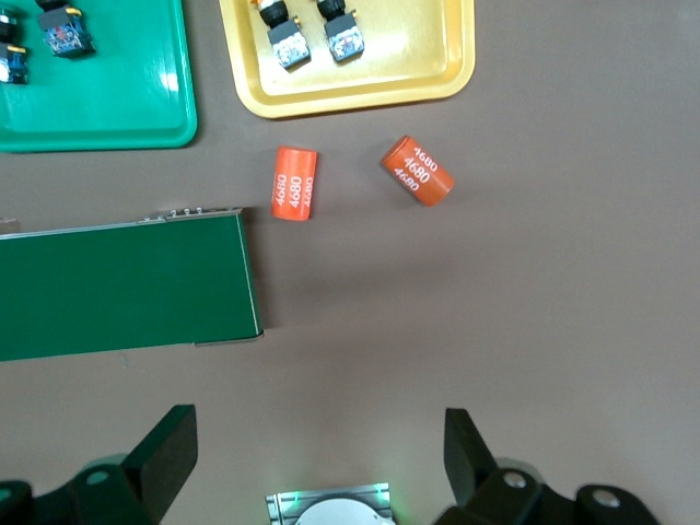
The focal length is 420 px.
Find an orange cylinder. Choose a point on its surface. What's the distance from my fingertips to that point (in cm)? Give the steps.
Where the fingertips would meet: pixel (324, 418), depth ≈ 16.4 cm
Orange cylinder: pixel (407, 161), depth ≈ 48.2 cm
Forward = object depth - fingertip depth = 48.2 - 16.4 = 31.8 cm
Right of the fingertips ≈ 7.3 cm
Down from the fingertips ≈ -17.7 cm
Distance = √(forward² + right² + down²) = √(31.8² + 7.3² + (-17.7)²) = 37.1 cm
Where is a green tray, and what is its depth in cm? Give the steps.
Location: (123, 97)
Edges: (28, 76), (190, 76)
Span in pixels = 190 - 28 = 162 px
Real span ≈ 18.7 cm
Distance from the camera = focal length · real span / span in pixels = 420 · 18.7 / 162 = 48.5 cm
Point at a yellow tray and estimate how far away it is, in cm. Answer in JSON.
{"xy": [417, 57], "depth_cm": 48.3}
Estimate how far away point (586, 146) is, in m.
0.52
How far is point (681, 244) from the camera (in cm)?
56.4
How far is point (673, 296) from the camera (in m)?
0.59
